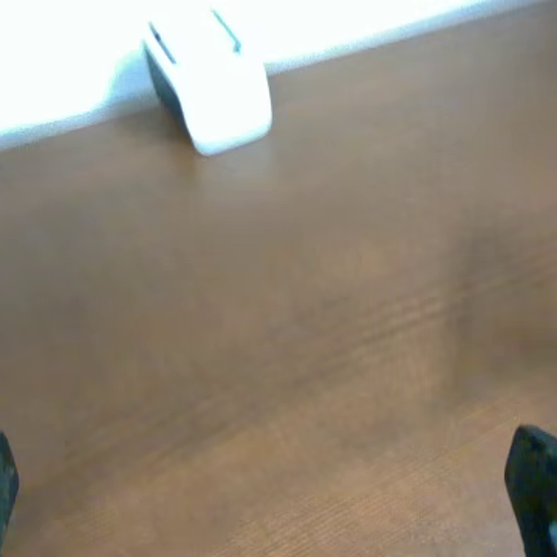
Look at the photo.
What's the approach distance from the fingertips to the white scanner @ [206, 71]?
Approx. 0.436 m

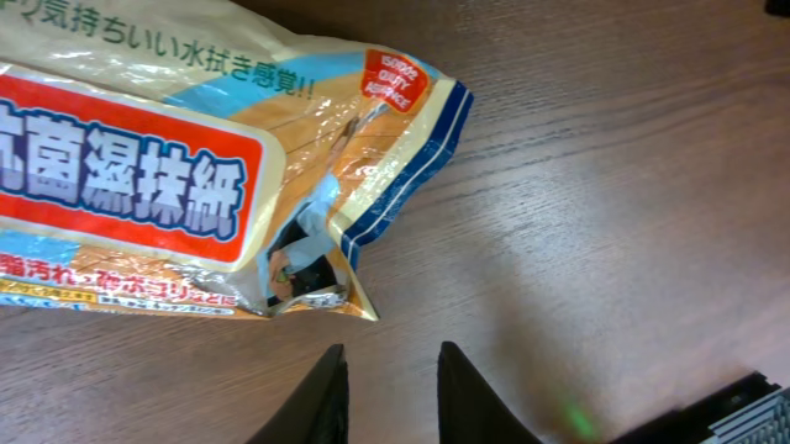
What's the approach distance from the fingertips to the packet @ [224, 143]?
Approx. 0.048 m

